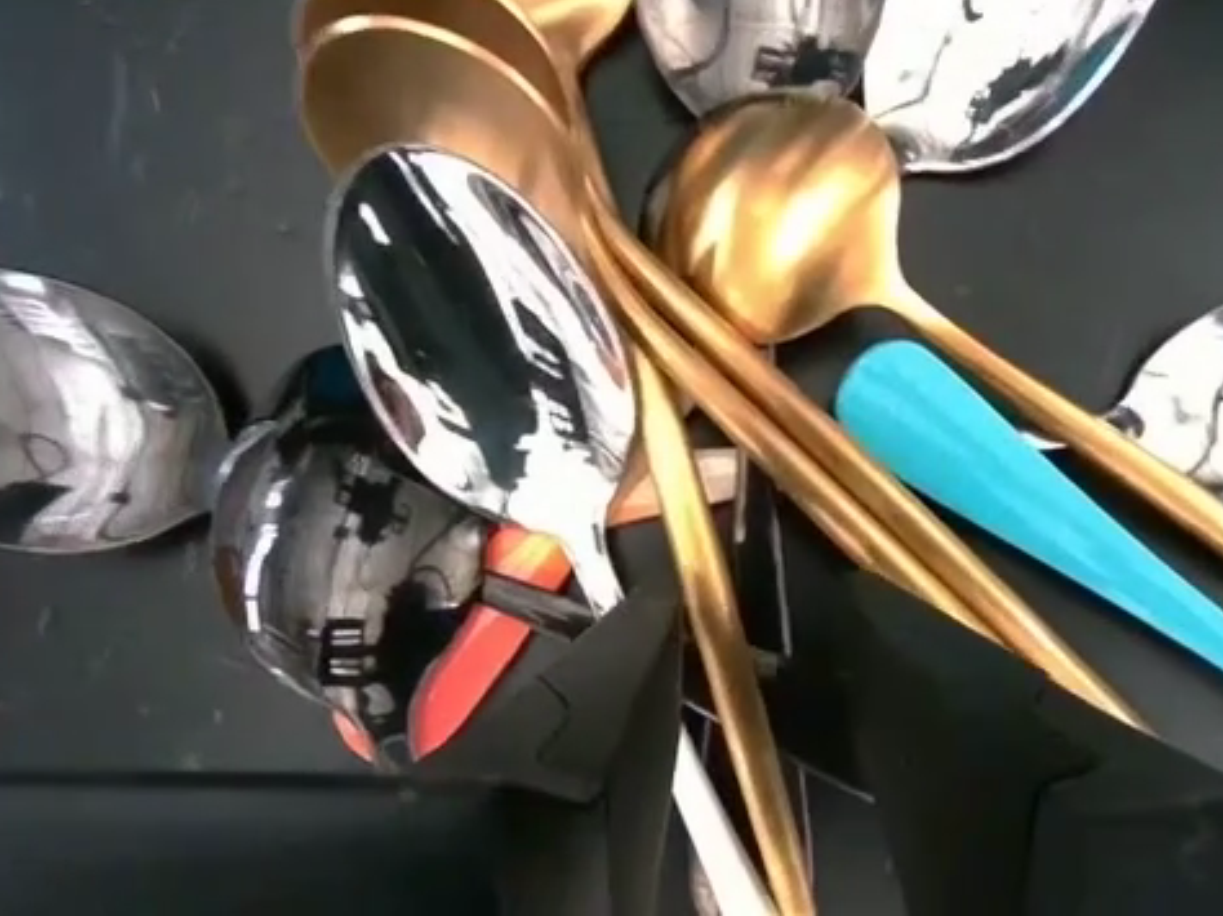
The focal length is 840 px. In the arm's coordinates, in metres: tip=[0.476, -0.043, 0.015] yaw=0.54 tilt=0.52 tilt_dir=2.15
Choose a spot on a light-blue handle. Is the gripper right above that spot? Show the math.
Light-blue handle: at (927, 427)
Where the gripper would land: (758, 606)
Gap right in the image ≈ 0.022 m
Gap up in the image ≈ 0.023 m
Image right, in the arm's axes = (cos(yaw), sin(yaw)) = (cos(0.54), sin(0.54)) = (0.858, 0.514)
Image up, in the arm's axes = (-sin(yaw), cos(yaw)) = (-0.514, 0.858)
Move = gap right × image right + gap up × image up = 0.022 × (0.858, 0.514) + 0.023 × (-0.514, 0.858) = (0.007, 0.031) m
Target = tip + move = (0.476, -0.043) + (0.007, 0.031) = (0.483, -0.012) m
Distance to move = √(0.007² + 0.031²) = 0.032 m
Lined up (within 0.02 m)? 0.032 ≥ 0.02, so no
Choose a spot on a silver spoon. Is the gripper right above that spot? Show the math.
Silver spoon: at (34, 411)
Where the gripper would land: (758, 606)
Gap right in the image ≈ -0.090 m
Gap up in the image ≈ 0.025 m
Image right, in the arm's axes = (cos(yaw), sin(yaw)) = (cos(0.54), sin(0.54)) = (0.858, 0.514)
Image up, in the arm's axes = (-sin(yaw), cos(yaw)) = (-0.514, 0.858)
Move = gap right × image right + gap up × image up = -0.090 × (0.858, 0.514) + 0.025 × (-0.514, 0.858) = (-0.090, -0.025) m
Target = tip + move = (0.476, -0.043) + (-0.090, -0.025) = (0.386, -0.068) m
Distance to move = √((-0.090)² + (-0.025)²) = 0.093 m
Lined up (within 0.02 m)? 0.093 ≥ 0.02, so no
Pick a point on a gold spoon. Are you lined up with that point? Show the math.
Gold spoon: at (790, 163)
Where the gripper would land: (758, 606)
Gap right in the image ≈ 0.004 m
Gap up in the image ≈ 0.054 m
Image right, in the arm's axes = (cos(yaw), sin(yaw)) = (cos(0.54), sin(0.54)) = (0.858, 0.514)
Image up, in the arm's axes = (-sin(yaw), cos(yaw)) = (-0.514, 0.858)
Move = gap right × image right + gap up × image up = 0.004 × (0.858, 0.514) + 0.054 × (-0.514, 0.858) = (-0.024, 0.048) m
Target = tip + move = (0.476, -0.043) + (-0.024, 0.048) = (0.452, 0.005) m
Distance to move = √((-0.024)² + 0.048²) = 0.054 m
Lined up (within 0.02 m)? 0.054 ≥ 0.02, so no
